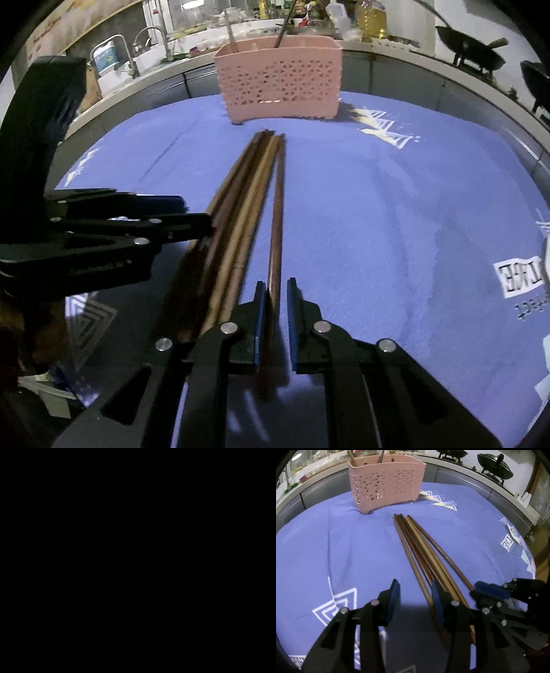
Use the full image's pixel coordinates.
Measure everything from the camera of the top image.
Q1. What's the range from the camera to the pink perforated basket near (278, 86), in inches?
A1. Approximately 8.7in.

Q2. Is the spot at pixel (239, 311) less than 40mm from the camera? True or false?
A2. False.

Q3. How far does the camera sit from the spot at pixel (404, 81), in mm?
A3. It's 506mm away.

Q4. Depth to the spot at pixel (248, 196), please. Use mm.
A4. Approximately 169mm.

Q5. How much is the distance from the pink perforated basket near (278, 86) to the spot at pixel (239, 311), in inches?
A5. Just about 10.3in.

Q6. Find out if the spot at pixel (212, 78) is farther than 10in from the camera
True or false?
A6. True.

